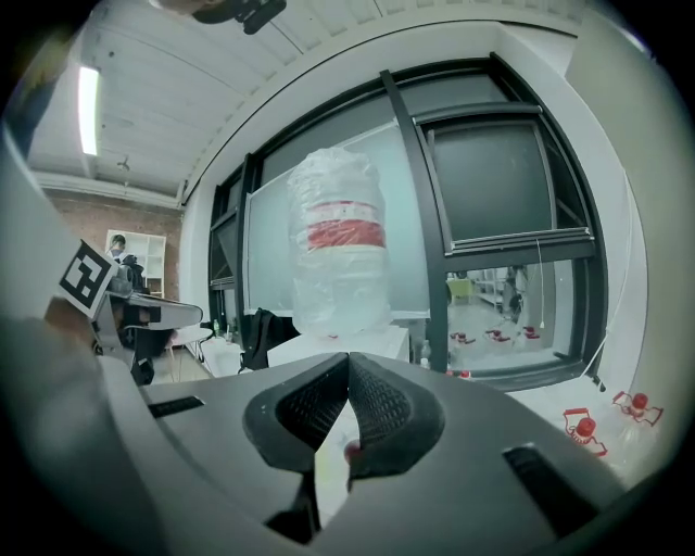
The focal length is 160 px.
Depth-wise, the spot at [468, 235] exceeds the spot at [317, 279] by 13.7 inches.
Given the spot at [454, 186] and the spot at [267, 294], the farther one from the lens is the spot at [267, 294].
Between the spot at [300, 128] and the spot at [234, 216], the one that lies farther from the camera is the spot at [234, 216].
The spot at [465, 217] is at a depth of 26.8 inches.
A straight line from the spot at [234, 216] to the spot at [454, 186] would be 83.0 inches long.
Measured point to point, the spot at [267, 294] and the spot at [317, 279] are 48.2 inches apart.
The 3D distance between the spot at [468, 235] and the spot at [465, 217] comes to 3.5 inches.
